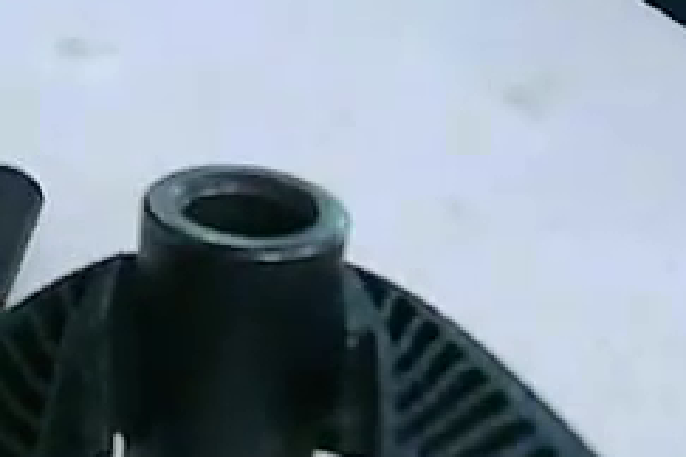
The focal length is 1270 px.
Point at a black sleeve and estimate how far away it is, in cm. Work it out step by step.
Location: (230, 421)
Endpoints: (119, 372), (342, 381)
Apparent span = √((342 - 119)² + (381 - 372)²) = 223 px
Physical span ≈ 2.2 cm
Depth = focal length × physical span / apparent span = 1270 × 2.2 / 223 = 12.5 cm
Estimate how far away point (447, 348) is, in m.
0.116
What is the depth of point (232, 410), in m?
0.120
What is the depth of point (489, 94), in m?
0.415
